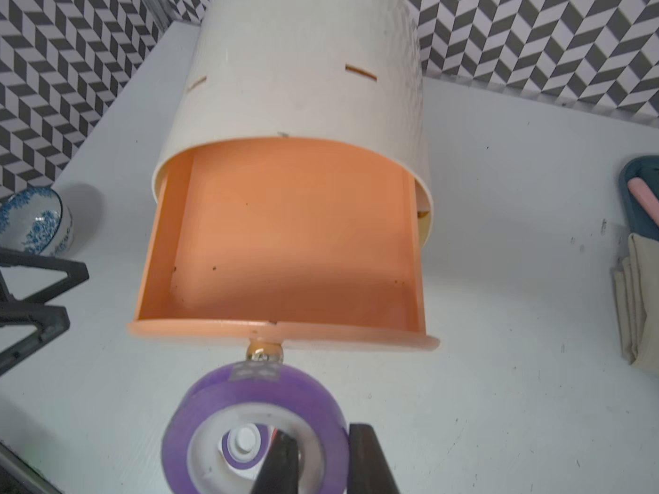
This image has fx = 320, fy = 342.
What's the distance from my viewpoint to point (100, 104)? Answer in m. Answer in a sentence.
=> The distance from the camera to point (100, 104) is 0.592 m.
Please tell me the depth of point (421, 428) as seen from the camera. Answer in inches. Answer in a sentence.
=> Along the camera's viewing axis, point (421, 428) is 13.7 in out.
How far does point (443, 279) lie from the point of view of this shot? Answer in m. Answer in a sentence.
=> The camera is separated from point (443, 279) by 0.409 m.
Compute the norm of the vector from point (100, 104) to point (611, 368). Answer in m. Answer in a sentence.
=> Between point (100, 104) and point (611, 368), the distance is 0.878 m.
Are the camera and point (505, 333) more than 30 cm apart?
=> yes
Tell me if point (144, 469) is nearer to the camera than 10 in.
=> no
